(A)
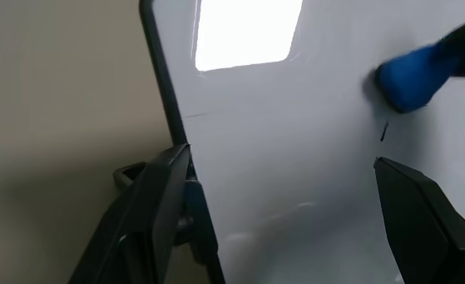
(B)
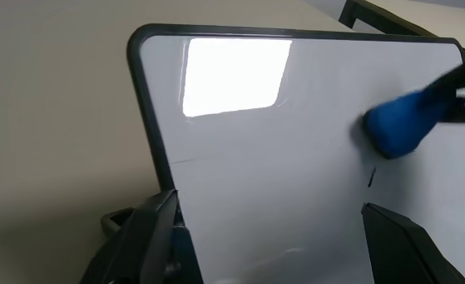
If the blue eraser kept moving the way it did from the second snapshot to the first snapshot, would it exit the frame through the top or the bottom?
The top.
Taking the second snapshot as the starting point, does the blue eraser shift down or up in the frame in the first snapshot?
Up.
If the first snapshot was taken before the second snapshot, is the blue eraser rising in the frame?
No.
